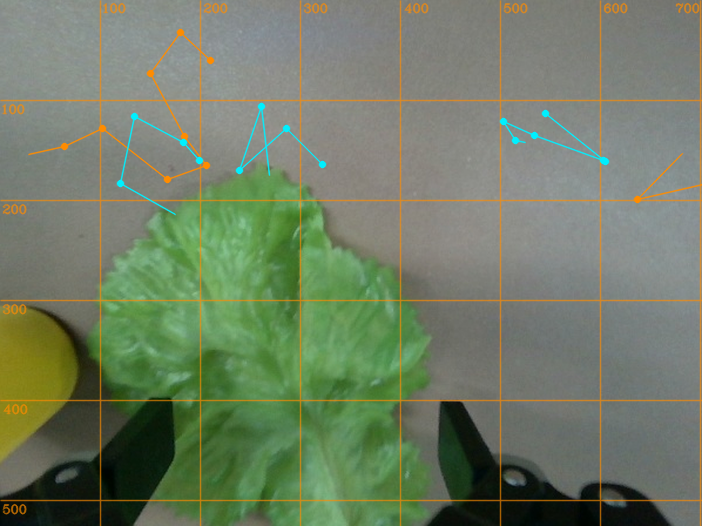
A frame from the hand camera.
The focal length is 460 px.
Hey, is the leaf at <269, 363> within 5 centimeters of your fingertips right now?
Yep
